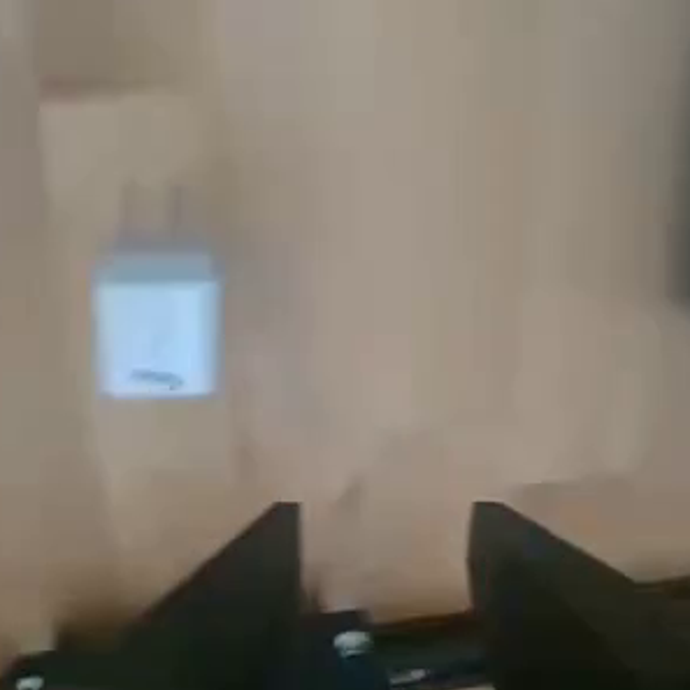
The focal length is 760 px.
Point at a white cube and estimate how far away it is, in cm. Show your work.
Position in the image: (161, 333)
Opposite edges: (156, 252), (156, 398)
Apparent span = 398 - 252 = 146 px
Physical span ~ 4.4 cm
Depth = focal length * physical span / apparent span = 760 * 4.4 / 146 = 22.9 cm
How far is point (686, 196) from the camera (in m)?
0.25
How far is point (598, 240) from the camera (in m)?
0.26
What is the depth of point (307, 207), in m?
0.23
